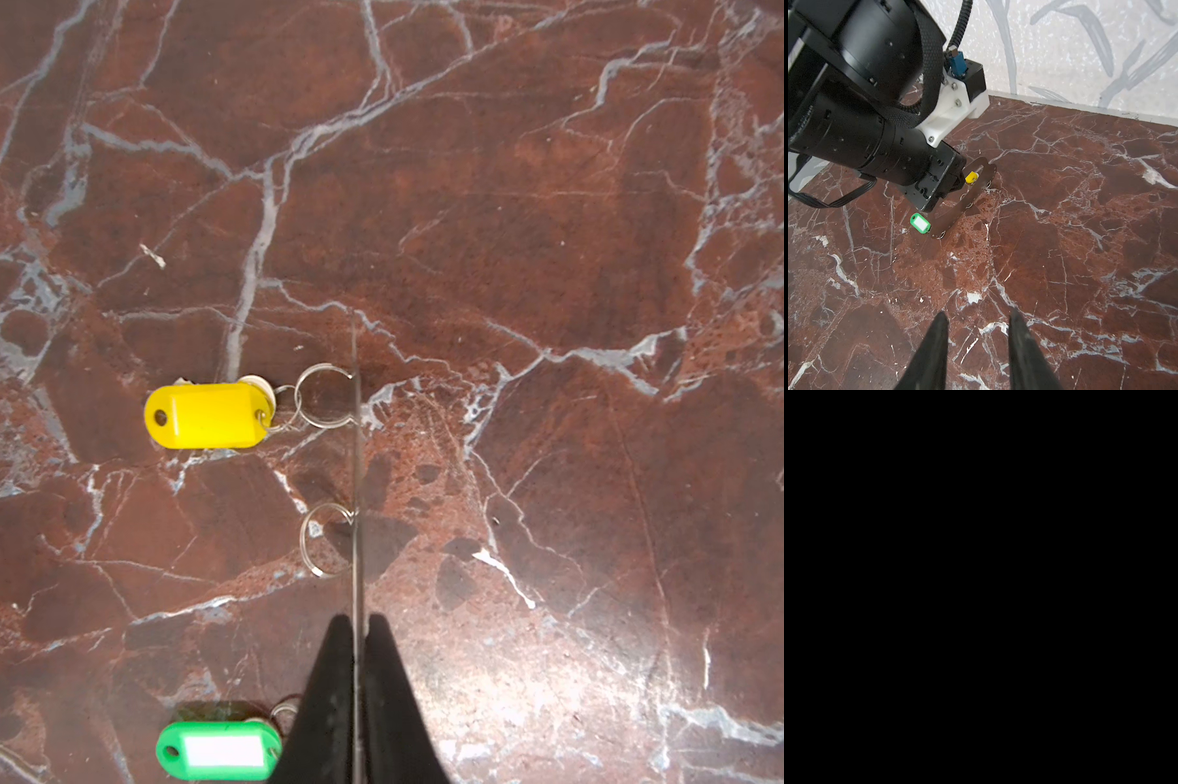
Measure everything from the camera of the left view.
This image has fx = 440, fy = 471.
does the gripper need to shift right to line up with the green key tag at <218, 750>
nope
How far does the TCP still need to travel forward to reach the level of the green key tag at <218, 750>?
Around 1.2 inches forward.
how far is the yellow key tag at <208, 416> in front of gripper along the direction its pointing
2.8 inches forward.
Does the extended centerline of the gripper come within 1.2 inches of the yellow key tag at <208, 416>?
nope
